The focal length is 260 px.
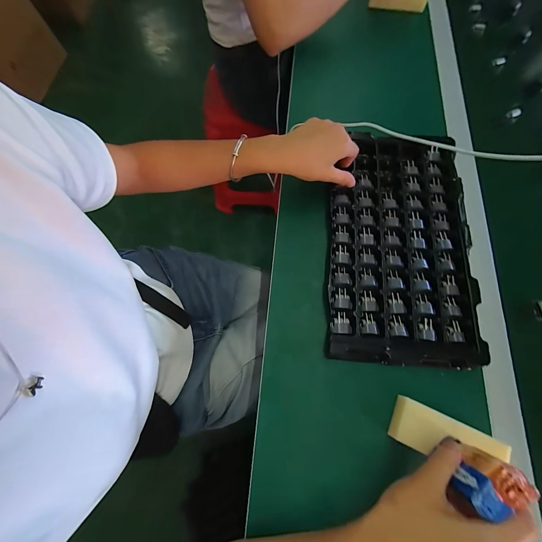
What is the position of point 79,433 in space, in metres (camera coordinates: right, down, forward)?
(-0.152, 0.129, 0.204)

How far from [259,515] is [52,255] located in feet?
1.166

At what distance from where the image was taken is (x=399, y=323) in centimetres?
34.4

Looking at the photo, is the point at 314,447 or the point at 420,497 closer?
the point at 420,497

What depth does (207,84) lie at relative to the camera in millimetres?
970

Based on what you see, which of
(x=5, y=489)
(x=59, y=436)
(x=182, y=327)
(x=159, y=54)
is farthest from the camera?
(x=159, y=54)

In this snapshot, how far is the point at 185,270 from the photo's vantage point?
1.636 ft

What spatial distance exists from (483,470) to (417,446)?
71 mm

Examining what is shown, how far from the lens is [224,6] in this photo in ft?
1.851

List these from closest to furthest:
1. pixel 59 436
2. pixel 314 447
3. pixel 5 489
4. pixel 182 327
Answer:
1. pixel 5 489
2. pixel 59 436
3. pixel 314 447
4. pixel 182 327

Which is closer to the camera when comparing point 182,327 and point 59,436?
point 59,436

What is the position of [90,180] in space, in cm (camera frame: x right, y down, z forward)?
(-17.5, -8.8, 24.8)

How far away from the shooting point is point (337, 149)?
35.4 cm

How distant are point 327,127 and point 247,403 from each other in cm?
46.0

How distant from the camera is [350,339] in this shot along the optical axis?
333 mm

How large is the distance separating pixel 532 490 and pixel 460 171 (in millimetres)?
434

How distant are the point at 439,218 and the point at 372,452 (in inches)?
13.44

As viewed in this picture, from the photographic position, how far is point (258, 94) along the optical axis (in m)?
0.808

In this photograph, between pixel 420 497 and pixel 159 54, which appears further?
pixel 159 54

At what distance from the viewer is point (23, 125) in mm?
184

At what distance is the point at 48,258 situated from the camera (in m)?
0.197

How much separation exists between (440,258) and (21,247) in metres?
0.461

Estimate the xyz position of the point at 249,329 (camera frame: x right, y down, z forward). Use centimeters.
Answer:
(-4.2, 11.2, 49.3)
